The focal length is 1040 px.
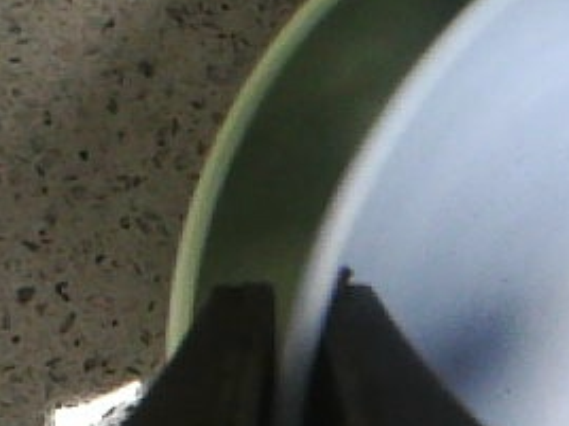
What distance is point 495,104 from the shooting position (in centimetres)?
13.7

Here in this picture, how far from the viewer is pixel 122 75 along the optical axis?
0.183 m

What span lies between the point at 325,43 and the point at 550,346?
0.062 metres

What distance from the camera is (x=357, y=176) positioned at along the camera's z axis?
112 millimetres

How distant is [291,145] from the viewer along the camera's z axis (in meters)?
0.182

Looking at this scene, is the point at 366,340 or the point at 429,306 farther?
the point at 429,306

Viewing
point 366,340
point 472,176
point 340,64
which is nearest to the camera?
point 366,340

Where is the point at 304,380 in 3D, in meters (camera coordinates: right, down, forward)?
(0.002, 0.017, 0.108)

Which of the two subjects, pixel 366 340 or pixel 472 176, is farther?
pixel 472 176

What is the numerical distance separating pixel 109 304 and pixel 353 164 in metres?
0.085

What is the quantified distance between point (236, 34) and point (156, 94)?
0.060 feet

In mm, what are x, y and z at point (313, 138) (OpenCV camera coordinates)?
(5, -13, 184)

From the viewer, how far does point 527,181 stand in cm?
15.1

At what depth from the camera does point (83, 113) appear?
0.182 metres

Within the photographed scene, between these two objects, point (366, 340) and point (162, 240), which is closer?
point (366, 340)

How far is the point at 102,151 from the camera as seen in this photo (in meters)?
0.183

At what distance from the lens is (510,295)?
15.8cm

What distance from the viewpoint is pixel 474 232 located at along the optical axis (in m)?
0.150

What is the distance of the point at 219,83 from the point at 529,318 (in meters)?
0.068

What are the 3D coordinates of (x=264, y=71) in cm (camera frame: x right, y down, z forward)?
(-0.3, -2.4, 17.5)

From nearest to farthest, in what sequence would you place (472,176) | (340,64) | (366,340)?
(366,340), (472,176), (340,64)

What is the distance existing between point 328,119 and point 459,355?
1.97 inches
